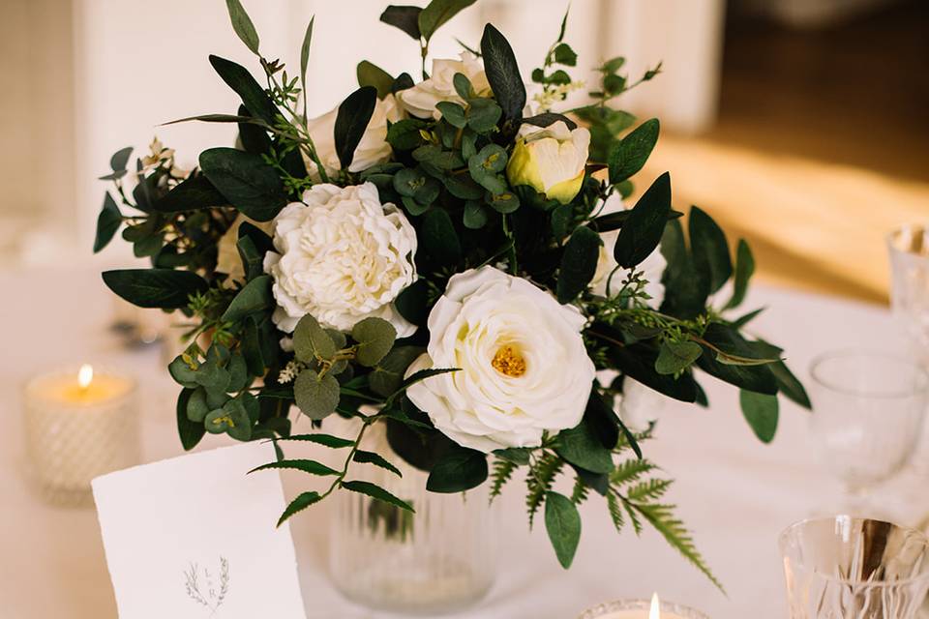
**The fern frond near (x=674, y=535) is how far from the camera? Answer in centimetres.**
114.1 centimetres

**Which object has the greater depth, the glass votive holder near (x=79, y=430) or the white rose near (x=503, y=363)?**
The glass votive holder

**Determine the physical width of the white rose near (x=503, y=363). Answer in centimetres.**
10.8 centimetres

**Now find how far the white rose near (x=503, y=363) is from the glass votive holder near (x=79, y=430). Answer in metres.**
0.405 metres

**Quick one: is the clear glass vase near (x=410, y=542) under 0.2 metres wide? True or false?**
True

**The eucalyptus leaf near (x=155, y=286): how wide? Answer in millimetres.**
24 millimetres

